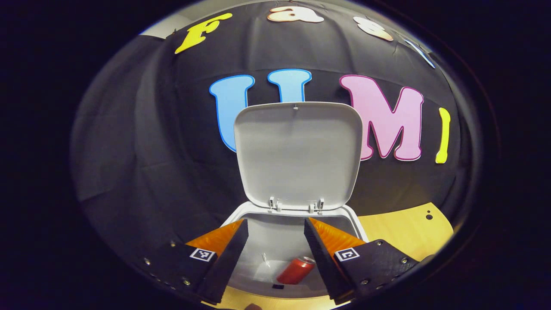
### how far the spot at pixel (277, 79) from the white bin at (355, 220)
Approximately 45 cm

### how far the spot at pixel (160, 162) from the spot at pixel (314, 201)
Approximately 67 cm

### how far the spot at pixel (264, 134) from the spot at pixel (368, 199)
Approximately 52 cm

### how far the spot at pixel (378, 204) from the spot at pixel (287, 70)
Approximately 68 cm

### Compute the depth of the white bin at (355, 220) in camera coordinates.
Approximately 18 cm

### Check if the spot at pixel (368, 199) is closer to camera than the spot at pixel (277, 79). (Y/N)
N

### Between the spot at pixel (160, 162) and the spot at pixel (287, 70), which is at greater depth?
The spot at pixel (160, 162)

